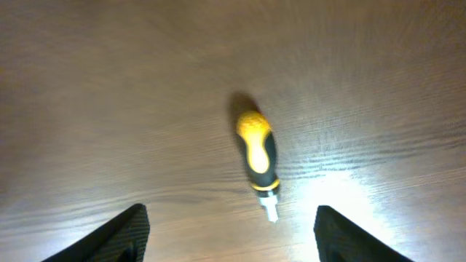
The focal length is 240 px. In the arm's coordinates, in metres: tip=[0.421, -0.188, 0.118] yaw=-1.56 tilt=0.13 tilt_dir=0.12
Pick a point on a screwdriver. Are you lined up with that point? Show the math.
Screwdriver: at (253, 126)
Going straight down, the gripper lands at: (233, 128)
Offset right in the image ≈ 0.015 m
Offset up in the image ≈ 0.010 m
Image right, in the arm's axes = (cos(yaw), sin(yaw)) = (cos(-1.56), sin(-1.56)) = (0.011, -1.000)
Image up, in the arm's axes = (-sin(yaw), cos(yaw)) = (1.000, 0.011)
Move = offset right × image right + offset up × image up = 0.015 × (0.011, -1.000) + 0.010 × (1.000, 0.011) = (0.010, -0.015) m
New position = tip + move = (0.421, -0.188) + (0.010, -0.015) = (0.431, -0.203) m
Length of the move = √(0.010² + (-0.015)²) = 0.018 m
Lined up (within 0.02 m)? 0.018 < 0.02, so yes
